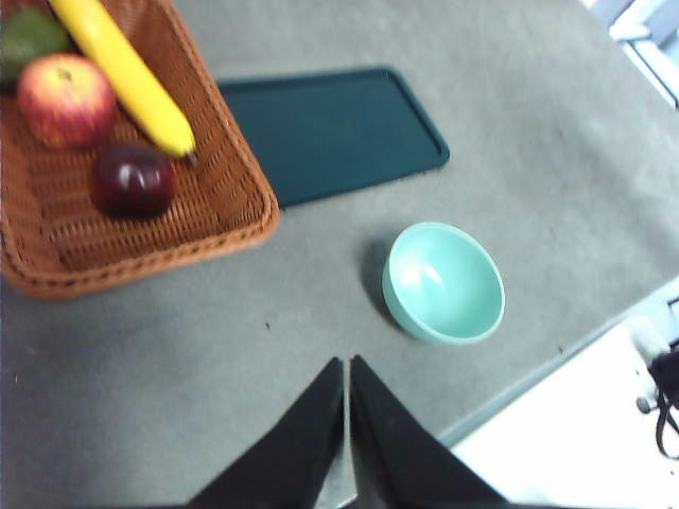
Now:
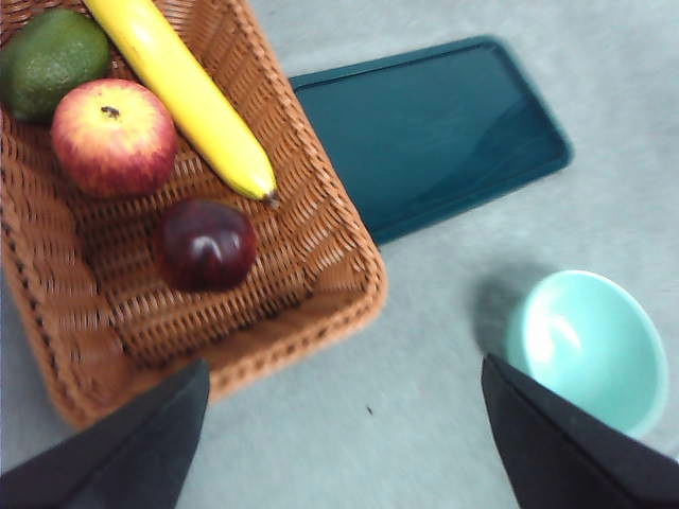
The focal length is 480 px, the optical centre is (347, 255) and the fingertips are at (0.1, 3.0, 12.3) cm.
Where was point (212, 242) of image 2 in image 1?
[137, 170]
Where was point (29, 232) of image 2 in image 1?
out of view
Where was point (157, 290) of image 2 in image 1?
[92, 218]
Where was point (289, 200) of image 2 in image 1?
[206, 159]
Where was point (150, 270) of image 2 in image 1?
[87, 204]
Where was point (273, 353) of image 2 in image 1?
[179, 251]
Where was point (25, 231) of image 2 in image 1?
out of view
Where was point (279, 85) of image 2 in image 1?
[201, 71]
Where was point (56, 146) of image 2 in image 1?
[20, 98]
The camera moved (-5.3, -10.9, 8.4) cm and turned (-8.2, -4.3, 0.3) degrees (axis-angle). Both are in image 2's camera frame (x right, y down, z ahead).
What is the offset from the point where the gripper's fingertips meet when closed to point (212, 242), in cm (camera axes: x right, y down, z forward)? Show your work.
Same point in image 1: (137, 170)
Lens distortion: small
With the camera's turn undone = (137, 170) rotated by (8.2, 4.3, -0.3) degrees = (171, 102)
Disparity in y = 102 - 242 = -140 px
Pixels from centre = 102 - 255 = -153 px
Depth = (focal length · move down - pixels from centre · move ahead) / disparity = (480 · (-10.9) - (-153) · 8.4) / (-140) = (-5232 - (-1285.2)) / (-140) = -3946.8 / (-140) = 28.2 cm
Right of the camera = (x - centre x) · depth / focal length = (212 - 347) · 28.2 / 480 = -7.9 cm
Down from the camera = (y - centre y) · depth / focal length = (242 - 255) · 28.2 / 480 = -0.8 cm
From the fingertips = (right, down, depth) - fingertips = (-7.9, -0.8, 28.2) - (0.1, 3.0, 12.3) = (-8.0, -3.8, 15.9) cm
Between the fingers? no
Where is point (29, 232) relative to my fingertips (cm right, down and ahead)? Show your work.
Same point in image 1: out of view, so can't triangulate
Depth by eye ≈ 26.6 cm
Right of the camera = (x - centre x) · depth / focal length = (29 - 347) · 26.6 / 480 = -17.6 cm
Down from the camera = (y - centre y) · depth / focal length = (232 - 255) · 26.6 / 480 = -1.3 cm
From the fingertips = (right, down, depth) - fingertips = (-17.6, -1.3, 26.6) - (0.1, 3.0, 12.3) = (-17.7, -4.3, 14.3) cm
Between the fingers? no
